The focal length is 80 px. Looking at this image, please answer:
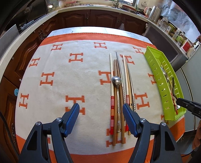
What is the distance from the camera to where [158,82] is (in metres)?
0.210

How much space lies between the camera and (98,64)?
0.221 metres

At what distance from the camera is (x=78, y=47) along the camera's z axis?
0.817ft

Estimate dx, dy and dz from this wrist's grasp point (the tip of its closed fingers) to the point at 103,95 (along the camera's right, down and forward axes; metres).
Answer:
(0.008, -0.009, 0.050)

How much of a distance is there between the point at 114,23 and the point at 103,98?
36.28 inches

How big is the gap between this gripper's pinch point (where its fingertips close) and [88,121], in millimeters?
53

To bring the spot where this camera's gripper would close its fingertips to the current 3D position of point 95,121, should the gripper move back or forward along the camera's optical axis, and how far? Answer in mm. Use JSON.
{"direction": "forward", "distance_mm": 21}

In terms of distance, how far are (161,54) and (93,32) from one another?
0.354 metres

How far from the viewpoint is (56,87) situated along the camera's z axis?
17.5cm

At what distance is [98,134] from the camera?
0.457 ft

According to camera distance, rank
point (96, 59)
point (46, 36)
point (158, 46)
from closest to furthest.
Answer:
point (96, 59)
point (46, 36)
point (158, 46)

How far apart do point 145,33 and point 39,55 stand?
1.117 metres

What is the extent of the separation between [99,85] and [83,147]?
0.151 metres

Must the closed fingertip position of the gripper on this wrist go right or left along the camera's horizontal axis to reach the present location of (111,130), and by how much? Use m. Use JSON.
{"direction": "right", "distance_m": 0.025}

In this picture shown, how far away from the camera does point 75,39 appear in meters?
0.276

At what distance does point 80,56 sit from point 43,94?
16.1cm

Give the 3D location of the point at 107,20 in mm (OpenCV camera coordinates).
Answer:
(88, -734, 645)

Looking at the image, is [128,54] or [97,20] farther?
[97,20]

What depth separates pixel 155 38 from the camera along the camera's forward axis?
575 millimetres

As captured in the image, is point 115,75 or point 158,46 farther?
point 158,46

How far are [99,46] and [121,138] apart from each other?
0.295 metres

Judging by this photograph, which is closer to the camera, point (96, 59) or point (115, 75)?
point (115, 75)

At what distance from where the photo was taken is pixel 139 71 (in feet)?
0.756

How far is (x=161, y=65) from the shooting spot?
0.263 m

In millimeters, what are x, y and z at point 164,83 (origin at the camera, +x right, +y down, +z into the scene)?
(202, -5, 181)

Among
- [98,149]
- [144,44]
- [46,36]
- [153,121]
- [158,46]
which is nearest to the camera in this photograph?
[98,149]

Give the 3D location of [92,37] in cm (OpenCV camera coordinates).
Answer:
(-3.3, -21.1, 29.2)
